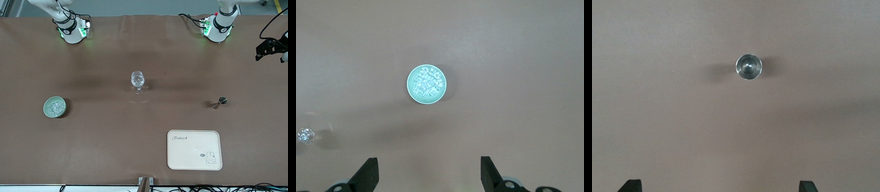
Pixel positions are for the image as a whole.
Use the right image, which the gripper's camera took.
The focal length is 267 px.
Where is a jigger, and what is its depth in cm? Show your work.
Location: (749, 67)
Edge pixels: (736, 67), (762, 67)
Apparent span = 762 - 736 = 26 px
Actual span ~ 4.8 cm
Depth = focal length * actual span / apparent span = 267 * 4.8 / 26 = 49.3 cm
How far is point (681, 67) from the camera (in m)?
0.60
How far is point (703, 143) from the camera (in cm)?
63.7
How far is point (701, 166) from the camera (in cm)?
64.8
